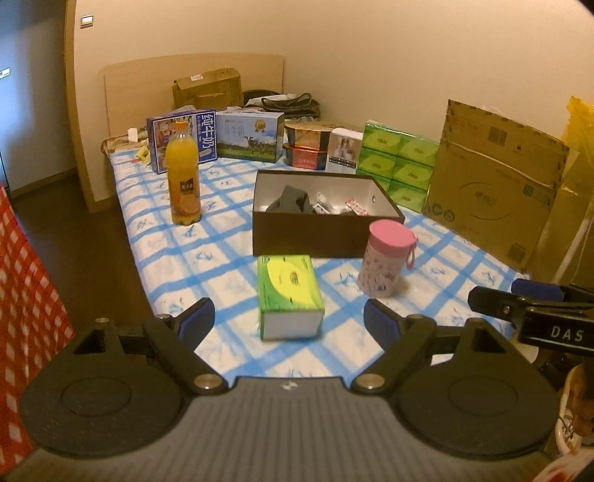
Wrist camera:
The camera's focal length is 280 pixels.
Looking at this photo, what's the depth of the point at (237, 263) (mm)? No need to be exact.

601

What is the distance between the camera and the point at (210, 2) (mm)? No need to be exact.

1347

How far is the point at (184, 252) from where the picture was taken (mm)? No need to be exact.

617

How much distance separates the camera from the point at (499, 157) (mm)? No need to be exact.

576

what is distance between the point at (210, 2) and the point at (209, 435)
Report lengths in mm. No need to be exact.

2160

Which lies at the greater depth: the point at (87, 319) or the point at (474, 166)?

point at (87, 319)

Depth of the point at (209, 435) from the viewer (mm)? No need to be exact.

42

Estimate how far the point at (87, 319) lies from the point at (499, 157) in the physical scene. Report lengths in mm. No need to be exact.

1656

